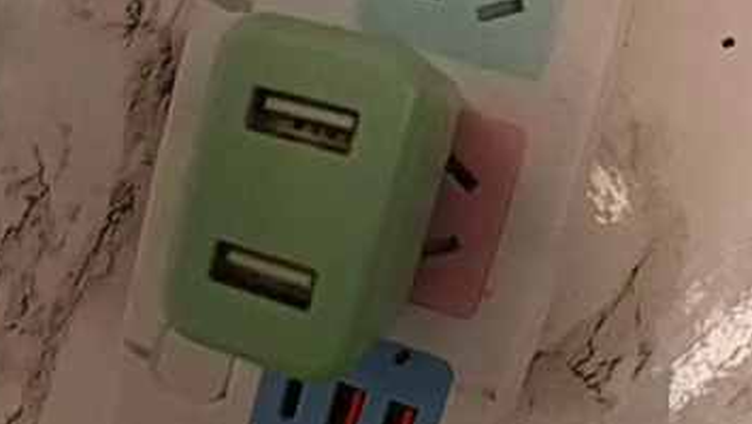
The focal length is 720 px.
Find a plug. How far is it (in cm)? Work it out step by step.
Location: (327, 122)
Endpoints: (267, 368), (349, 32)
Span in the image = √((349 - 267)² + (368 - 32)²) = 346 px
True span ≈ 4.9 cm
Depth = focal length · true span / span in the image = 720 · 4.9 / 346 = 10.2 cm
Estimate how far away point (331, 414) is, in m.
0.13
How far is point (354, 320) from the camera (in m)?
0.10
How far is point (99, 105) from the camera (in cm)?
17.1
